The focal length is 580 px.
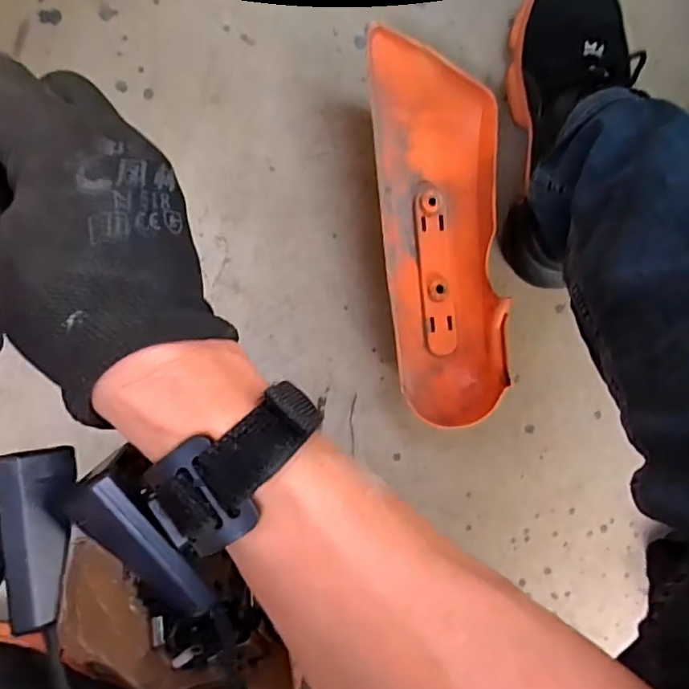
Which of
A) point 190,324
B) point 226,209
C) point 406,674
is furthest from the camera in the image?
point 226,209

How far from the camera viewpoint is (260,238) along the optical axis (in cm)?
53.6

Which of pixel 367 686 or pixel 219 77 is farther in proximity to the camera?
pixel 219 77

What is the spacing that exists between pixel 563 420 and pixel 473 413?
0.097m

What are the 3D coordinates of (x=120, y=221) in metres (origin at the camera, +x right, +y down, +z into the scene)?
(-0.075, -0.041, 0.194)

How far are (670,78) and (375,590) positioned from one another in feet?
1.960

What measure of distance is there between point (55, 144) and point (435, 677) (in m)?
0.205

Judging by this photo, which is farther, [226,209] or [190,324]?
[226,209]

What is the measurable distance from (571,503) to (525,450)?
6.6 cm

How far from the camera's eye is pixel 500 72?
1.804 ft

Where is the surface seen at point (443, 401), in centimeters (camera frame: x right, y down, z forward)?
(9.3, 5.3, 54.5)

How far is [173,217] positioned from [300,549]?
12.6cm

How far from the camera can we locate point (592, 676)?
7.28 inches

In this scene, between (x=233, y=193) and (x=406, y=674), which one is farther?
(x=233, y=193)

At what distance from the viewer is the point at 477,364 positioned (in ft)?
1.798

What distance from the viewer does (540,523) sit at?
1.862 ft

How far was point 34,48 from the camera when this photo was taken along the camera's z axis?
0.509m

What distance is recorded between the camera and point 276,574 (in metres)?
0.189

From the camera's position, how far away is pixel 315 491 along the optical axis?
7.51 inches

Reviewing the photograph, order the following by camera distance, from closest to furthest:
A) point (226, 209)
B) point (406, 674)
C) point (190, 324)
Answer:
point (406, 674)
point (190, 324)
point (226, 209)

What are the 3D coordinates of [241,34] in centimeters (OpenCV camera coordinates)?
(-9.4, -28.3, 52.9)

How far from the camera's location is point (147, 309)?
0.641ft

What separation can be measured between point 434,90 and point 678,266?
28.8 centimetres
